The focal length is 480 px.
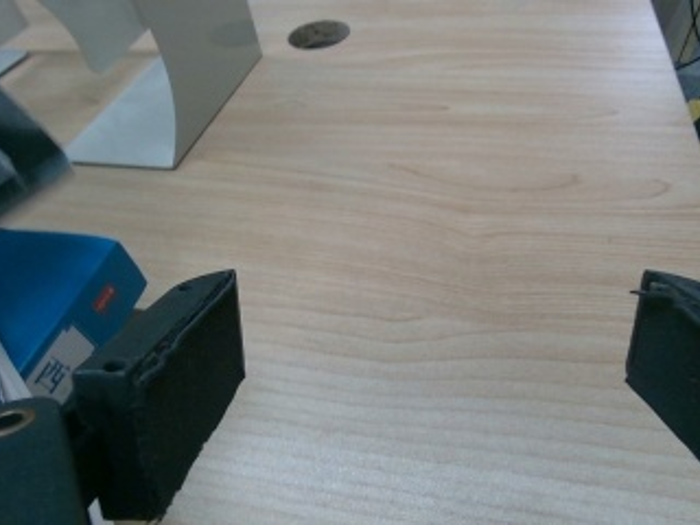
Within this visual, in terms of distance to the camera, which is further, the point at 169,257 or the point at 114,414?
the point at 169,257

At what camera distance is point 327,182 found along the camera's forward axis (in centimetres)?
25.8

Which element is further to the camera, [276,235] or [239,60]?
[239,60]

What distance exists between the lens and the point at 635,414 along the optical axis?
15.5 cm

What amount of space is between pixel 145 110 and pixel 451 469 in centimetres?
29.9

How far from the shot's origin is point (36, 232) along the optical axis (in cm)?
19.5

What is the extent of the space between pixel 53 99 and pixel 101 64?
2.16 inches

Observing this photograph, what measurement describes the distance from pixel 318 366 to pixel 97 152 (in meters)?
0.216

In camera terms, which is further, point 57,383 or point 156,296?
point 156,296

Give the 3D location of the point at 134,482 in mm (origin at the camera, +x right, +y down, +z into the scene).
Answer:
(-29, 29, 66)

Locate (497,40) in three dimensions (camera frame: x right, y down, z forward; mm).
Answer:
(106, -159, 330)

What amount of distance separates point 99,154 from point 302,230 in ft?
0.512

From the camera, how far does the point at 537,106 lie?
10.81 inches

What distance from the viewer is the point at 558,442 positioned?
0.154 metres

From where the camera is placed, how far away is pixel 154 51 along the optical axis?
0.395 meters

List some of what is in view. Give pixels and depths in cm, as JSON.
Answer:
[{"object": "blue book", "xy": [38, 285], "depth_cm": 17.7}]

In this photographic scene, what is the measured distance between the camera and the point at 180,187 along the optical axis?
27.5cm

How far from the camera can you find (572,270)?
19.7 centimetres
